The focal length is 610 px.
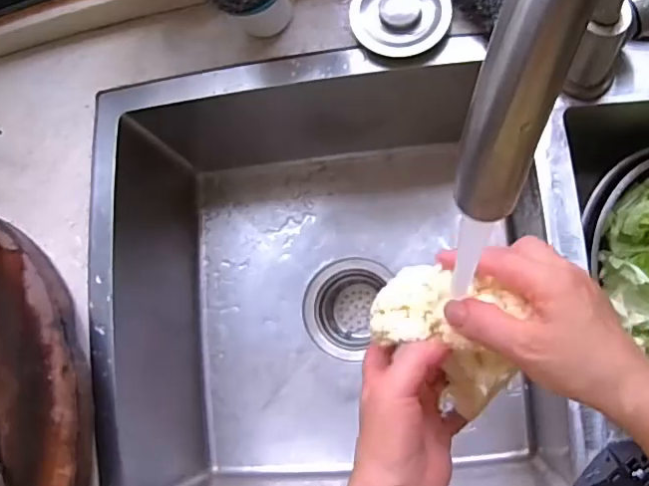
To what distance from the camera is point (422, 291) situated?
37.4 centimetres

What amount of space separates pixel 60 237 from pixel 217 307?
206 mm

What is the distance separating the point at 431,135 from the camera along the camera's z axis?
2.258 ft

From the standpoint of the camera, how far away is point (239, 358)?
26.21 inches

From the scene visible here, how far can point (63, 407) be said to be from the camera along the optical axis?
0.452 meters

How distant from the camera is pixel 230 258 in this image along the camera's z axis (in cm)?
68.8

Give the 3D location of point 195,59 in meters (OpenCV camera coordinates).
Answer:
(-0.122, -0.169, 0.543)

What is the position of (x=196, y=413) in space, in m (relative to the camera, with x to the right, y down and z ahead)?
(-0.143, 0.187, 0.649)

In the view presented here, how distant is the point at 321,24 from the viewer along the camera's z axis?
0.512m

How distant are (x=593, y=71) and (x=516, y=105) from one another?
1.118ft

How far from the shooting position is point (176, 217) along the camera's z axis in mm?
671

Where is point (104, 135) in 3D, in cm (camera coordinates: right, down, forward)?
(-20.9, -9.8, 54.5)

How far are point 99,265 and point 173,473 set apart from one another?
0.215m

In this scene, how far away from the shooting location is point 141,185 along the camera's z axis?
582mm

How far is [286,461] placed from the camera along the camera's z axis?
0.638 m
